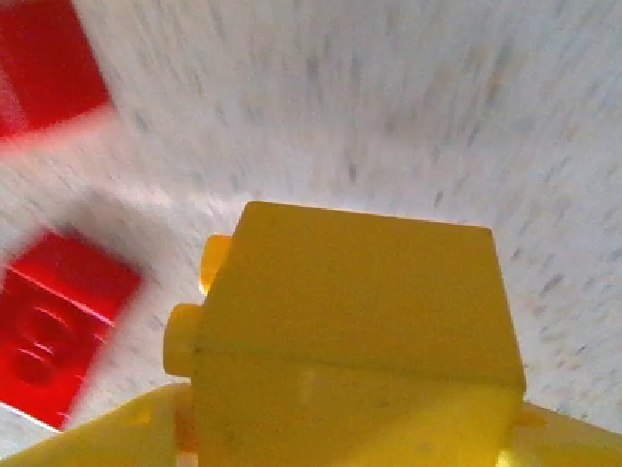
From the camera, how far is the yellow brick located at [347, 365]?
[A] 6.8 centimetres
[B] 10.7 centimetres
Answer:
[A] 6.8 centimetres
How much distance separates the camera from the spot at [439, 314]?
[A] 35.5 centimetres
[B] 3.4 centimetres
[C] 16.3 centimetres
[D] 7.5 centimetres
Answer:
[D] 7.5 centimetres
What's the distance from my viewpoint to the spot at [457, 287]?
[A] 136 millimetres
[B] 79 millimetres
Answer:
[B] 79 millimetres
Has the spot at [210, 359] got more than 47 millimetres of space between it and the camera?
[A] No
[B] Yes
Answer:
[B] Yes
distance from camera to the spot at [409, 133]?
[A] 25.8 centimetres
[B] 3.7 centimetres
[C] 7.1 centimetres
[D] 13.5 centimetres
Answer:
[D] 13.5 centimetres
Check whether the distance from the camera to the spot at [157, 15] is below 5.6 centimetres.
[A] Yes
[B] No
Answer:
[B] No
